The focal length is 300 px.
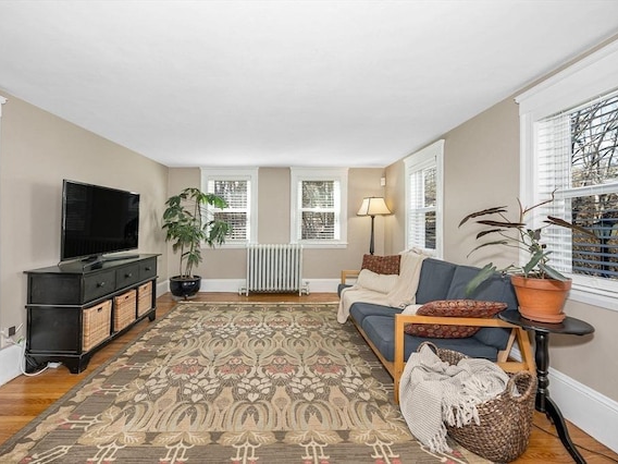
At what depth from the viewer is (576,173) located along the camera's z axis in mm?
2076

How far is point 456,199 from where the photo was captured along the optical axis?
10.9 ft

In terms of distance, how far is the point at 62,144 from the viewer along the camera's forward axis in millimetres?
2837

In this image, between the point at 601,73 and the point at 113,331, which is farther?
the point at 113,331

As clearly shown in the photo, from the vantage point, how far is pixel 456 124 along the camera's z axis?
321cm

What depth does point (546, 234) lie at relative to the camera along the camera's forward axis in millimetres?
2257

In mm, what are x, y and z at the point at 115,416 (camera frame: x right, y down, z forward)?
(-1246, 1186, 1859)

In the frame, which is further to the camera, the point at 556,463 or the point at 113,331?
the point at 113,331

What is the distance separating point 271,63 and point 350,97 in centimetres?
79

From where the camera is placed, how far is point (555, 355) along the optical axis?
2.15m

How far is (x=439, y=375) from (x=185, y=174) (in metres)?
4.94

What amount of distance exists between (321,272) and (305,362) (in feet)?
9.19

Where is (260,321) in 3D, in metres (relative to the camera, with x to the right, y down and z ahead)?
(-0.63, 1.14, 3.78)

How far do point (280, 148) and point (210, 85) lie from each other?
6.06 ft

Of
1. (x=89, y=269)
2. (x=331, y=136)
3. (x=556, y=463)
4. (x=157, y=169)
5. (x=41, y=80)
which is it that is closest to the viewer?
(x=556, y=463)

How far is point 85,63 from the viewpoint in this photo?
74.0 inches

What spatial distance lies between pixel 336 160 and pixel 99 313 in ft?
12.1

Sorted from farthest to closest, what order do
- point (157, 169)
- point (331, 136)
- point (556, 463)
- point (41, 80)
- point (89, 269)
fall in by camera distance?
point (157, 169) > point (331, 136) > point (89, 269) > point (41, 80) > point (556, 463)

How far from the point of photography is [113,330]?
2.87 metres

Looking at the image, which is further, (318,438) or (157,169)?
(157,169)

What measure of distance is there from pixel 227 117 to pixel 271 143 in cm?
96

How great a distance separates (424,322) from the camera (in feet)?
6.86

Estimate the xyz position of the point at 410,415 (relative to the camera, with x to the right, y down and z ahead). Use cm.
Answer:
(60, 109, 181)
